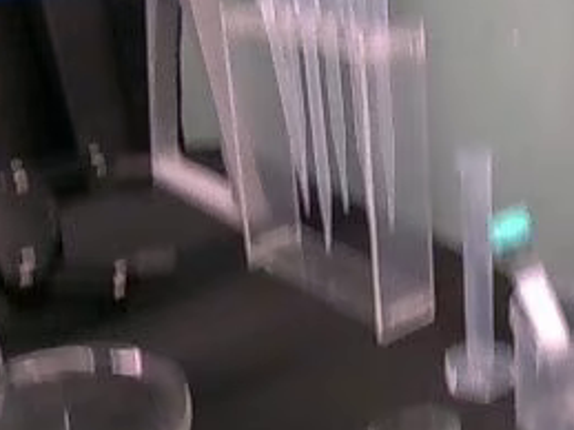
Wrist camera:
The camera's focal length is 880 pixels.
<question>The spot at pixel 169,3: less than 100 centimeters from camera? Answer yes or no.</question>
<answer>yes</answer>
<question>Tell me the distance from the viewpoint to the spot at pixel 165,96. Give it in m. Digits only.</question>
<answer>0.833</answer>
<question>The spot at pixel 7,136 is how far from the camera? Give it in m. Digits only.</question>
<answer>1.182</answer>
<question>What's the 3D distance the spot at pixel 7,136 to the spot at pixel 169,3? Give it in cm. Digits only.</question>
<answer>47.5</answer>
